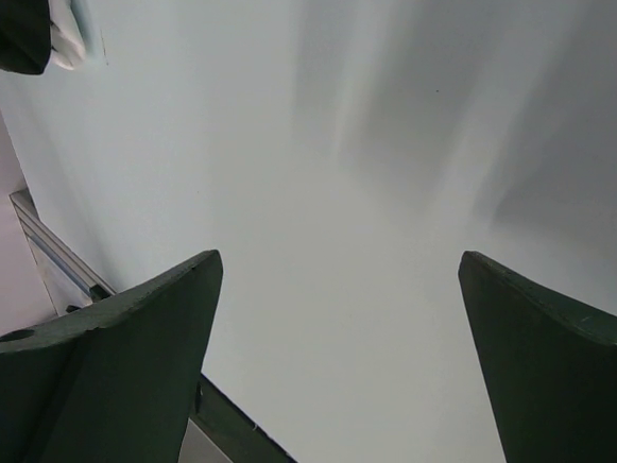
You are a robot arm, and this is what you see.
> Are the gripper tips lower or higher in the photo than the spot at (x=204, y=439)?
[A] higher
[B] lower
[A] higher
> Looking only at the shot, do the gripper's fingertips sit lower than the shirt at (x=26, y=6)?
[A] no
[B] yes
[B] yes
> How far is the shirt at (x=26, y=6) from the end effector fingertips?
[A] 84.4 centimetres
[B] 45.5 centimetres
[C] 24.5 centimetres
[C] 24.5 centimetres
